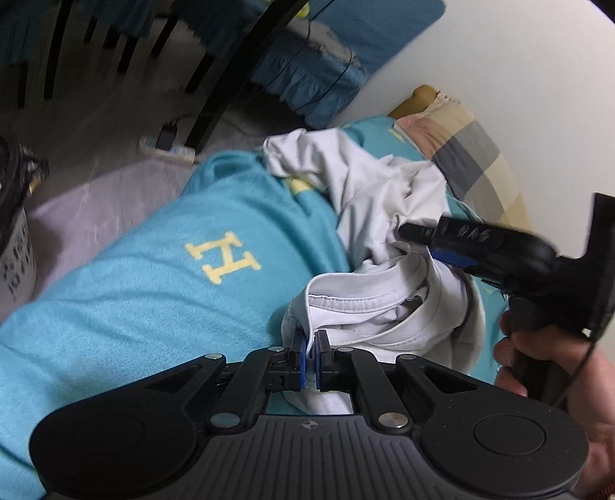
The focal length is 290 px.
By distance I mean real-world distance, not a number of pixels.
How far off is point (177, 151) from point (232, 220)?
24.80 inches

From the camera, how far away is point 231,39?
0.69 m

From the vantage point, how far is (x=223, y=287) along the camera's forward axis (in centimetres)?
20.1

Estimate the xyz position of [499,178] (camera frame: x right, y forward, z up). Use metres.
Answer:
(0.703, 0.859, 0.336)

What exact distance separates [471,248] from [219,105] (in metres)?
0.73

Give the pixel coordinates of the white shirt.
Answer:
[388,308]

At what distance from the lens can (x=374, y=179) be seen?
31.3cm

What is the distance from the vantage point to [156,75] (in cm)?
80.3

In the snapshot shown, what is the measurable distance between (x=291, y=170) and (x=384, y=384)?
0.25m

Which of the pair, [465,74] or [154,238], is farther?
[465,74]

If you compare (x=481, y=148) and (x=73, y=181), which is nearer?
(x=73, y=181)

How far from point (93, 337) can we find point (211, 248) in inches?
4.47

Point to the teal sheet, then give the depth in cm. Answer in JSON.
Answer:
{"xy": [162, 292], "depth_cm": 17.0}

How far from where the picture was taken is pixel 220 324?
0.18m

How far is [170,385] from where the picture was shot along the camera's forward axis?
76mm

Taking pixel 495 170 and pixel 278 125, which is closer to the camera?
pixel 495 170

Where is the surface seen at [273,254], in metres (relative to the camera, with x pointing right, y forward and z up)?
(-0.031, 0.245, 0.012)

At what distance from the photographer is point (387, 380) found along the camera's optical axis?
0.259 ft

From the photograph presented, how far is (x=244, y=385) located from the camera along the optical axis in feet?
0.25
